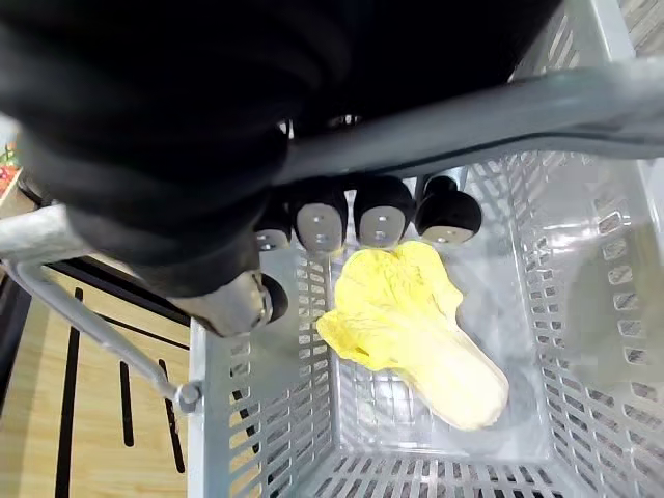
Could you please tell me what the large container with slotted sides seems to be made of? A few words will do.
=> Grey plastic
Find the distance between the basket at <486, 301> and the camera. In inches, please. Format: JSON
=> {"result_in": 12.3}
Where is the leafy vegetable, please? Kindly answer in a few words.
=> In the basket
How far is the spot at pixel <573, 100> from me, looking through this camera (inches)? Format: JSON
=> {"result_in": 2.5}
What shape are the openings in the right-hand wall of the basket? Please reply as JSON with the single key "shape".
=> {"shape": "rectangular"}
